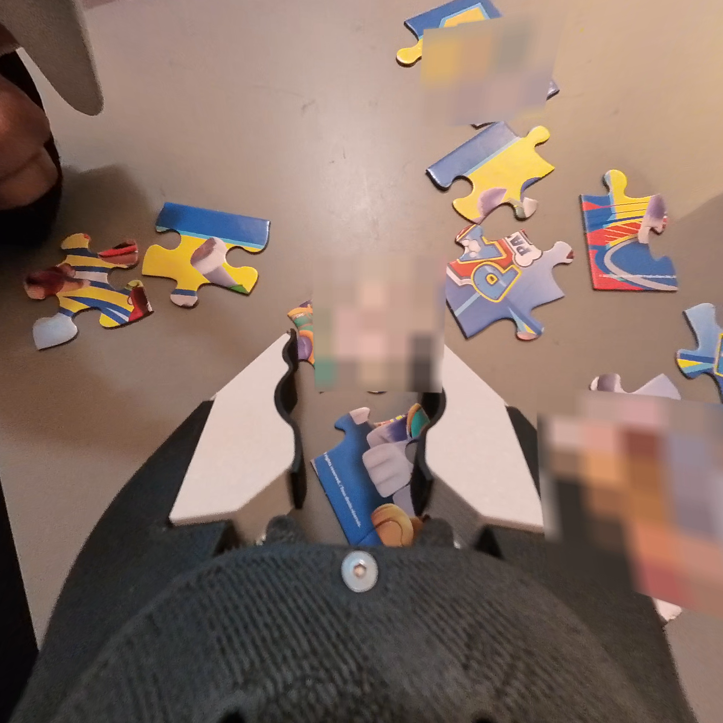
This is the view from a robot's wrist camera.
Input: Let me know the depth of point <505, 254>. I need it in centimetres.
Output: The camera is 16.4 cm from point <505, 254>.
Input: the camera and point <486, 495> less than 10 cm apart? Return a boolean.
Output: true
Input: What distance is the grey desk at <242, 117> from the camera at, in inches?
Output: It's roughly 7.0 in from the lens.
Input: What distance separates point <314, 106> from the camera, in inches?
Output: Estimated at 7.1 in.
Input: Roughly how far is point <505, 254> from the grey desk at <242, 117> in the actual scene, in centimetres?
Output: Around 17.2 cm.
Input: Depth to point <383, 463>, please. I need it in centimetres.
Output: Around 14.4 cm.
